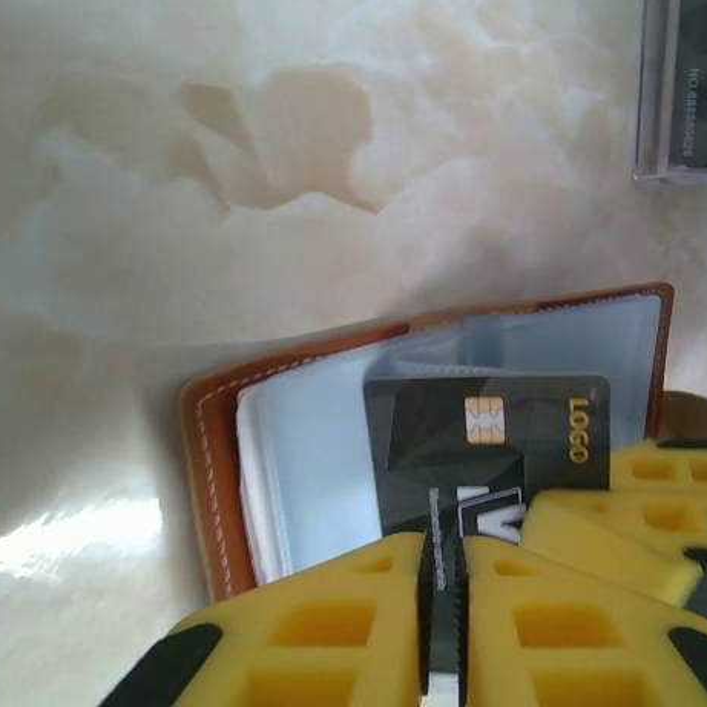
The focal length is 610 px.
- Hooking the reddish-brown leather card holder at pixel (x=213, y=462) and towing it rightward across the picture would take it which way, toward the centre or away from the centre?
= toward the centre
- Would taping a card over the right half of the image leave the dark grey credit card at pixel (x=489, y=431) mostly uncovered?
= no
